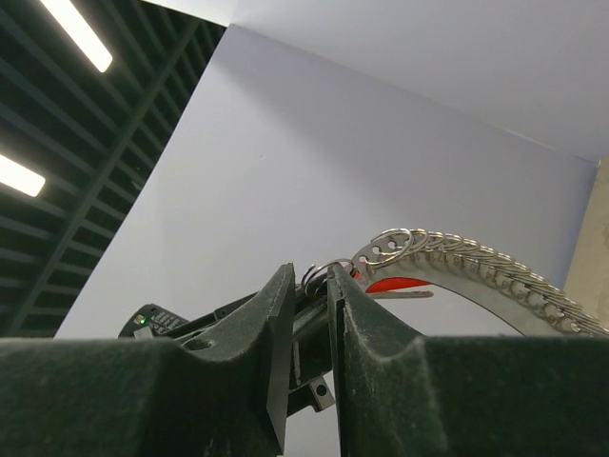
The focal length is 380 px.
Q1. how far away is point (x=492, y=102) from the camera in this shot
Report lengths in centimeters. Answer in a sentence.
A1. It's roughly 78.8 cm from the lens.

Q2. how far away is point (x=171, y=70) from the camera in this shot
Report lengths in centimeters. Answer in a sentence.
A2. It's roughly 245.1 cm from the lens.

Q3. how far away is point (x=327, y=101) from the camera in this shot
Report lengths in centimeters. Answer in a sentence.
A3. It's roughly 86.5 cm from the lens.

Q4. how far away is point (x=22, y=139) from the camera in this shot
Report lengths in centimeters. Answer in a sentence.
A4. It's roughly 168.4 cm from the lens.

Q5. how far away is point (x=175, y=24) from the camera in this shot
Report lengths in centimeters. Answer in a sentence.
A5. It's roughly 229.8 cm from the lens.

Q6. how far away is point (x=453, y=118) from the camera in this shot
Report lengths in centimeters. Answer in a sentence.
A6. It's roughly 85.5 cm from the lens.

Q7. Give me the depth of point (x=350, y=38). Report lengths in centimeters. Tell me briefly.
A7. Estimated at 78.2 cm.

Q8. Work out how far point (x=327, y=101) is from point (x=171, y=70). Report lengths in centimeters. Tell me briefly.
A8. Somewhere around 200.7 cm.

